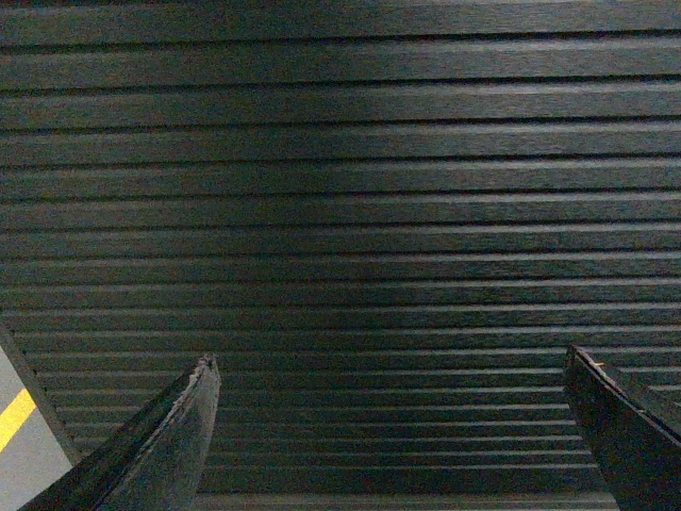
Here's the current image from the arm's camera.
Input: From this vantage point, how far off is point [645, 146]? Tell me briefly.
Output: Somewhere near 0.263 metres.
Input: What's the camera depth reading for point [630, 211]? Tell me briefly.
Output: I'd say 0.283 metres.
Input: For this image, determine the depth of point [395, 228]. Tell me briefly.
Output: The depth is 0.290 metres.
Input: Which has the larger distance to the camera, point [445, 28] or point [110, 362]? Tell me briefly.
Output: I'd go with point [110, 362].
